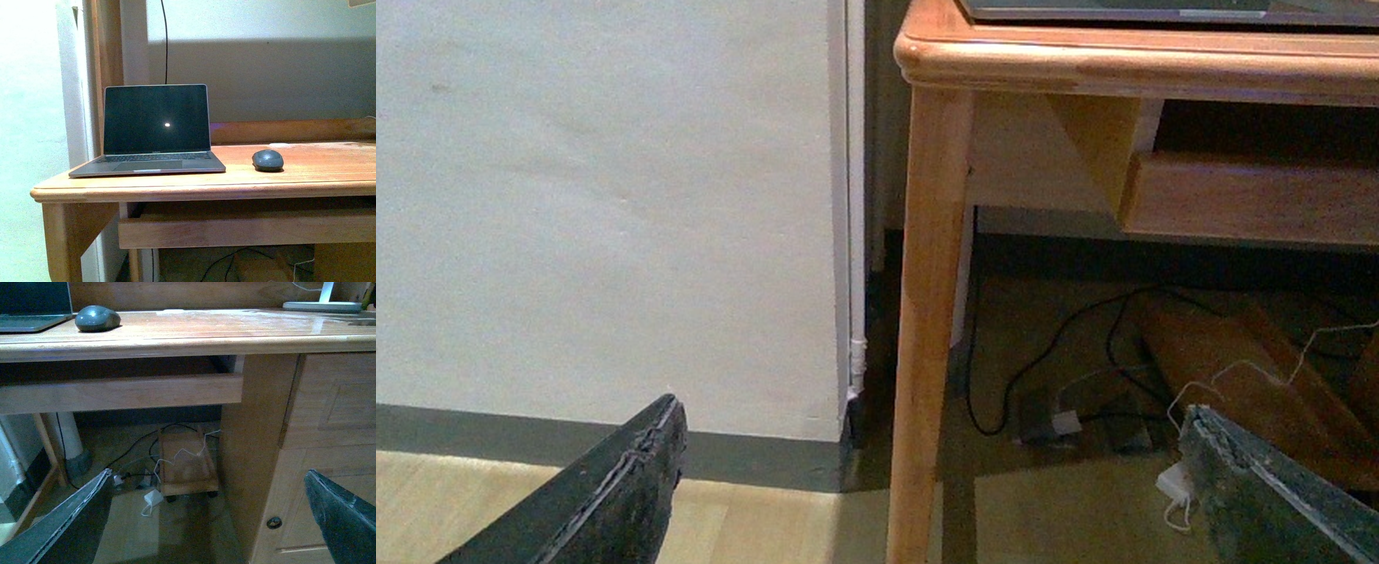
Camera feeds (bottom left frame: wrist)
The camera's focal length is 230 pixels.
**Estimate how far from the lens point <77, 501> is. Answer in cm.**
It's 7.6 cm away.

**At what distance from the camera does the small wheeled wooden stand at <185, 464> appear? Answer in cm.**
It's roughly 116.4 cm from the lens.

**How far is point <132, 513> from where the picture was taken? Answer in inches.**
Looks like 39.8 in.

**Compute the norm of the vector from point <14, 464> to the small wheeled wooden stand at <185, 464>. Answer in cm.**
About 73.0 cm, straight-line.

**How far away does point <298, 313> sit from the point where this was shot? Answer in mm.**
I'd estimate 608 mm.

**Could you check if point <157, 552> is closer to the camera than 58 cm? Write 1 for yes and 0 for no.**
0

